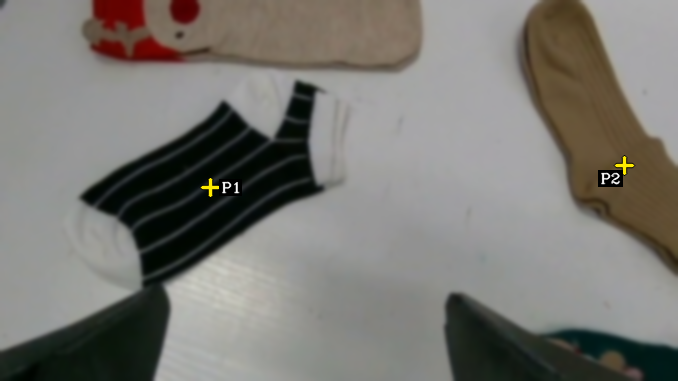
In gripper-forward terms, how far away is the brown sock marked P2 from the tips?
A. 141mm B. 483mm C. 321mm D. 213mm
D
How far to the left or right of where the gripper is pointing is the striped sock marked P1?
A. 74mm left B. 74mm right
A
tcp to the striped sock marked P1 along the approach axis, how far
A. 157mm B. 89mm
A
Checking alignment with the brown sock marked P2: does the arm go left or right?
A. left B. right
B
